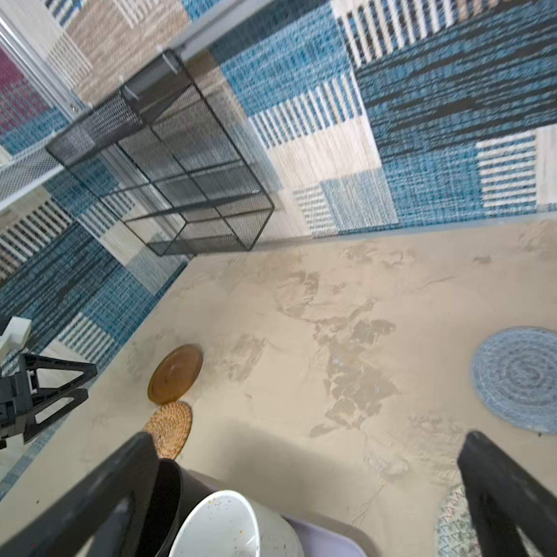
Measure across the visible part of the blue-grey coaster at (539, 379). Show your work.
True size ≈ 10.4 cm
Opposite edges: (522, 428), (556, 332)
Size in pixels = √((556 - 522)² + (428 - 332)²) = 102 px
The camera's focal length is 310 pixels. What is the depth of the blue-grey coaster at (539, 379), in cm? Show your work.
Distance from the camera = focal length · true size / size in pixels = 310 · 10.4 / 102 = 31.6 cm
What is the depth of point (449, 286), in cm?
43.0
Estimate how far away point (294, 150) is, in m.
0.578
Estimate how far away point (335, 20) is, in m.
0.413
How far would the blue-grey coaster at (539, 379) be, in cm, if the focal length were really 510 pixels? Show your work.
Distance from the camera = focal length · true size / size in pixels = 510 · 10.4 / 102 = 52.0 cm
